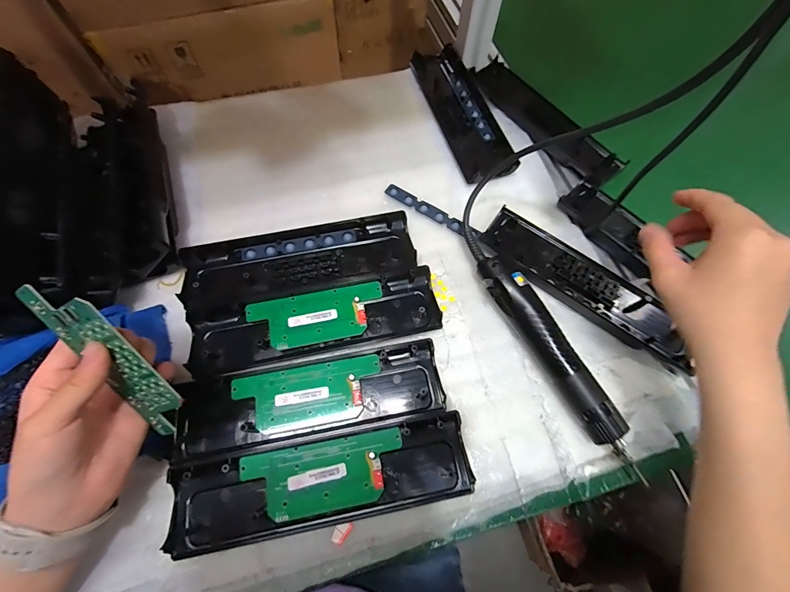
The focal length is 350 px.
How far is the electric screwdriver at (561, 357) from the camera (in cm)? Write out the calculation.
Opposite edges: (487, 258), (647, 484)
Real size across the line of sight ≈ 26.7 cm
Apparent size = √((647 - 487)² + (484 - 258)²) = 277 px
Depth = focal length × real size / apparent size = 350 × 26.7 / 277 = 33.7 cm
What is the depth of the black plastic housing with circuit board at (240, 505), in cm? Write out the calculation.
Opposite edges: (171, 515), (465, 450)
Real size across the line of sight ≈ 25.4 cm
Apparent size = √((465 - 171)² + (515 - 450)²) = 301 px
Depth = focal length × real size / apparent size = 350 × 25.4 / 301 = 29.5 cm
